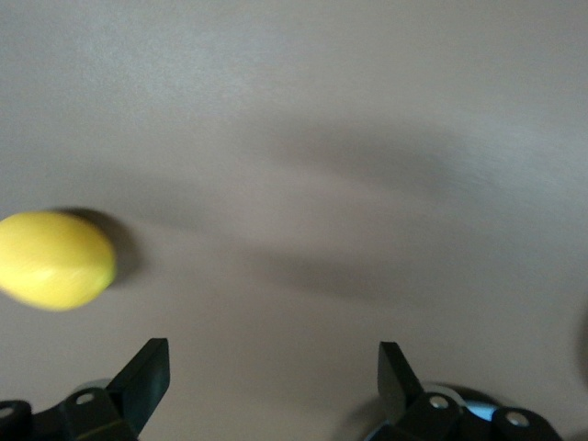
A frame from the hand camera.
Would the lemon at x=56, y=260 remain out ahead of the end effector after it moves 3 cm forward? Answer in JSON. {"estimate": true}
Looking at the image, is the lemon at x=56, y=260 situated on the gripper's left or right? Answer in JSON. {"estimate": "left"}
